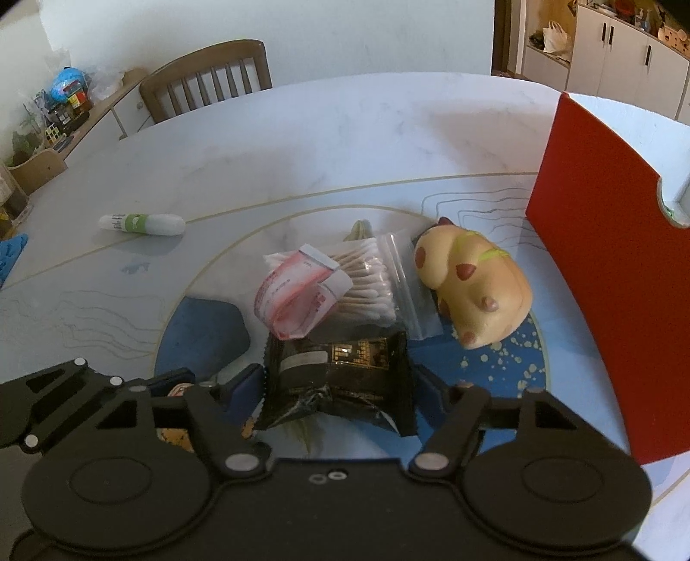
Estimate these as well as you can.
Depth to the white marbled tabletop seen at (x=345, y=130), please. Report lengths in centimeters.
29.9 cm

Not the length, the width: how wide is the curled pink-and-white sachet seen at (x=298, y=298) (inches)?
1.7 in

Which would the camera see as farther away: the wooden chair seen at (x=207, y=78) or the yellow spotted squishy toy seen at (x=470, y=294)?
The wooden chair

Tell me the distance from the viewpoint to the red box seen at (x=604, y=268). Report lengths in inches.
5.2 in

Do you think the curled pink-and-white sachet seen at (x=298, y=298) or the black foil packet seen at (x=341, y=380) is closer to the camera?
The black foil packet

